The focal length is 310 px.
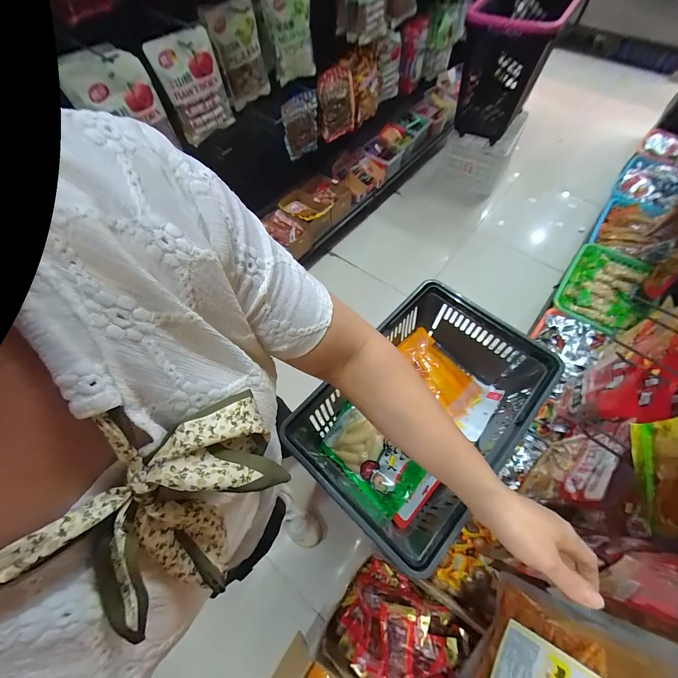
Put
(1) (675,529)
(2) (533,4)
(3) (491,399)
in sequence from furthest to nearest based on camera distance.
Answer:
(2) (533,4), (3) (491,399), (1) (675,529)

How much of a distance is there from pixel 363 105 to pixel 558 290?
1.178 metres

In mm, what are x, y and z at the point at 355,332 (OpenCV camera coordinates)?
(16, -6, 306)

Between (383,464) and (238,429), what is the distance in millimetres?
557

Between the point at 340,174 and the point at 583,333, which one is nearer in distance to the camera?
the point at 583,333

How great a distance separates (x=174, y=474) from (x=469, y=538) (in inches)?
37.72

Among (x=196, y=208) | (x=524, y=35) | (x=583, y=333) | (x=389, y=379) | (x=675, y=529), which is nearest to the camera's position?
(x=196, y=208)

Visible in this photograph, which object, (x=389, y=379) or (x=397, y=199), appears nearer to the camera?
(x=389, y=379)

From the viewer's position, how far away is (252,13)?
0.949 m

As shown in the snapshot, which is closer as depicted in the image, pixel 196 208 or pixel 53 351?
pixel 53 351

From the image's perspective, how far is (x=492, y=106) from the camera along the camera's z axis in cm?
145.9

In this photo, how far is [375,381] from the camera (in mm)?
299

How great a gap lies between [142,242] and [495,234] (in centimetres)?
191.5

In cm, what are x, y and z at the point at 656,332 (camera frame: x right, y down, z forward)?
(72.3, -1.5, 70.1)

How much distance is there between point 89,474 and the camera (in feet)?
0.512

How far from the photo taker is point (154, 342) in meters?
0.170

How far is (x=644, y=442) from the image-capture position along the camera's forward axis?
513 millimetres

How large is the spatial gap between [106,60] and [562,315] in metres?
1.521

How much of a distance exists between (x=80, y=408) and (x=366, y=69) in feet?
5.781

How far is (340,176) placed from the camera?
167.1 centimetres

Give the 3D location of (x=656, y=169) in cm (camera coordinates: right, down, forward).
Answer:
(143.5, -76.8, 139.1)

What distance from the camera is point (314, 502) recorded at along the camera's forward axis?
1.102 metres

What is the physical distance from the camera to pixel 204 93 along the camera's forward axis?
0.906m
